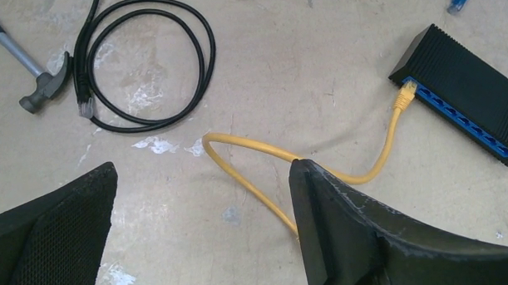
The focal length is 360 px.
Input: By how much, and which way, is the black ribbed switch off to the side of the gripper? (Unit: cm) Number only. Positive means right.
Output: +26.0
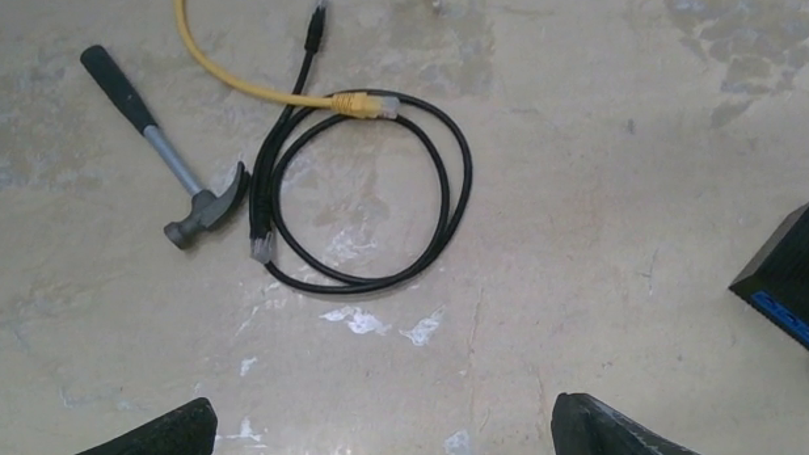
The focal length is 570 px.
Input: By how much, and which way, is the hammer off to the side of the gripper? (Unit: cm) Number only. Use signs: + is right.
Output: -12.1
